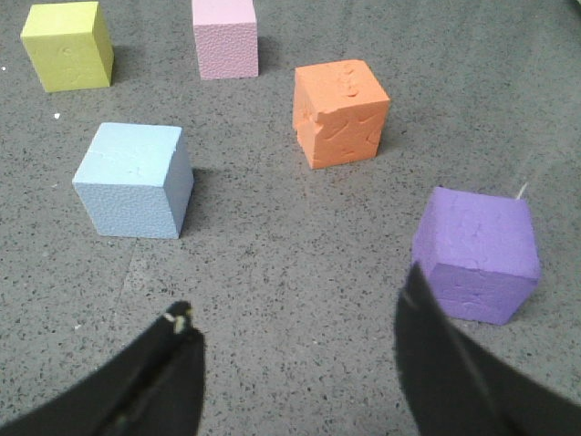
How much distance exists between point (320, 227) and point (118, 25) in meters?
0.37

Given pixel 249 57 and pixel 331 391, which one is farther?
pixel 249 57

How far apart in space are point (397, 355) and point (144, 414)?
0.06m

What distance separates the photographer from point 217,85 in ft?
1.49

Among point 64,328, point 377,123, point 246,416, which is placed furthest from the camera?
point 377,123

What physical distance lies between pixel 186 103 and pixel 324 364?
28.3cm

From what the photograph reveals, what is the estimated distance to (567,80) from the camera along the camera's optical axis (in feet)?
1.54

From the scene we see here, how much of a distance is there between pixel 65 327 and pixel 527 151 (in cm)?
39.1

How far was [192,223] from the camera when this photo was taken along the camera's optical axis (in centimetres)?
34.4

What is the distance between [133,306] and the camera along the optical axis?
0.980 ft

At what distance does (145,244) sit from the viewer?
0.33 meters

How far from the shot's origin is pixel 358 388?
269 mm

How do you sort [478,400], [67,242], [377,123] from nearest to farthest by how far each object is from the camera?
[478,400], [67,242], [377,123]

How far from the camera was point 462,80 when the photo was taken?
0.47 m

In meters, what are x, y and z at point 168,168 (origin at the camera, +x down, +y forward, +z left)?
(-0.033, 0.300, 0.082)

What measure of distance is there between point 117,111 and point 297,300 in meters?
0.26

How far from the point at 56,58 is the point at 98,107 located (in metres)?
0.06

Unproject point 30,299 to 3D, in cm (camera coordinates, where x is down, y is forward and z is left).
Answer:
(5.4, 30.1, 17.3)

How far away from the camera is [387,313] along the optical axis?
0.982ft

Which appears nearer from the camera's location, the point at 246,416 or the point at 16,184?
the point at 246,416

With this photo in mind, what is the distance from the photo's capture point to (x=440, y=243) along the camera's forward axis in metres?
0.26

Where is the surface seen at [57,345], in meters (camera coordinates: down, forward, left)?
(0.079, 0.282, 0.144)

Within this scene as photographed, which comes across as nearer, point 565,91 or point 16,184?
point 16,184
